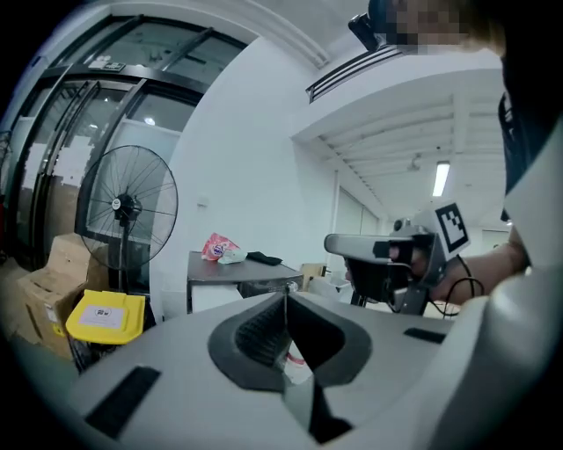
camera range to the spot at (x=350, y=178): 2.68 meters
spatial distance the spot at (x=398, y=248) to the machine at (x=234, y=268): 0.69 meters
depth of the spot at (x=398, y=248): 0.12 meters
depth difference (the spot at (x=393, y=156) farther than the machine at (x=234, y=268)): 1.11 meters
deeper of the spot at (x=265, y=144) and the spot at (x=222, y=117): The spot at (x=265, y=144)
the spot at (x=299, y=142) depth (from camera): 1.77 meters
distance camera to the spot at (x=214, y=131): 1.07 meters
